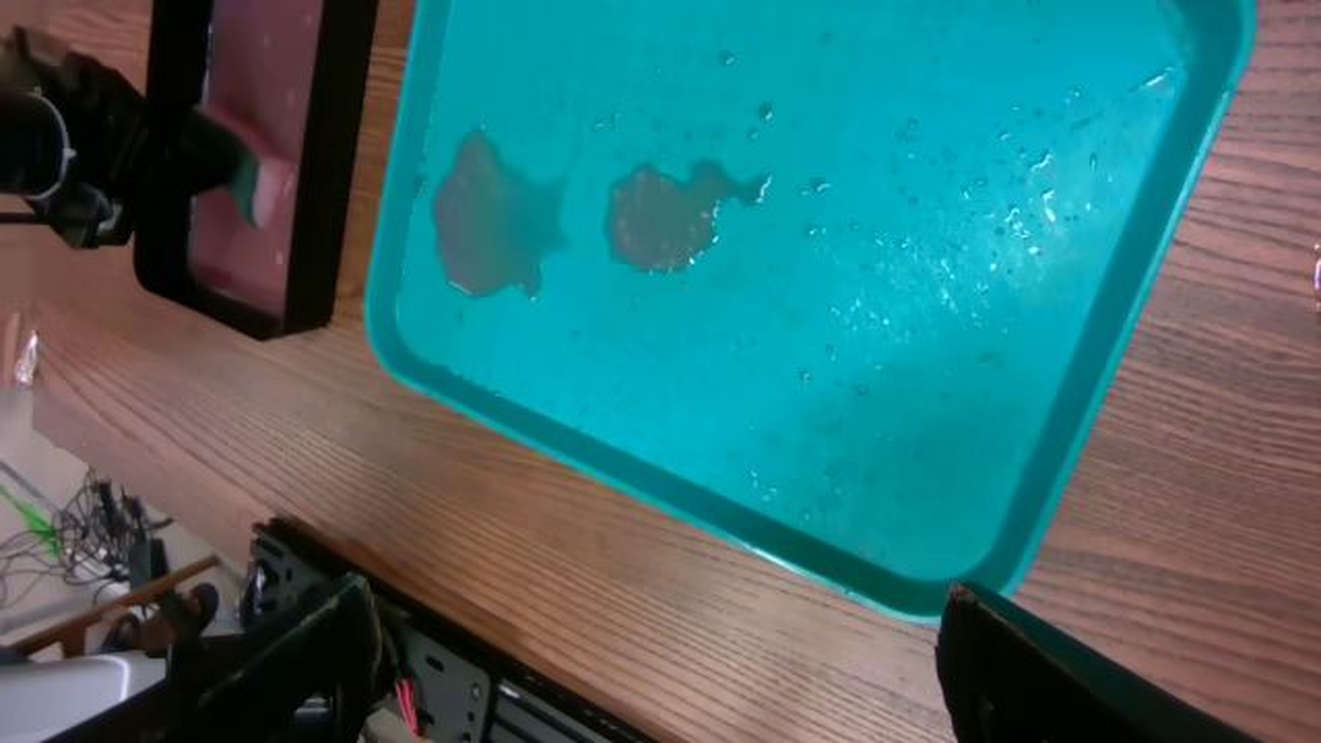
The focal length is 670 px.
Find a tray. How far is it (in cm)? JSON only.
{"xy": [777, 230], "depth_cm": 33.2}
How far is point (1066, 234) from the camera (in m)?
0.28
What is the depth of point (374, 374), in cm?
47.0
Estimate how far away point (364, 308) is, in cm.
44.6
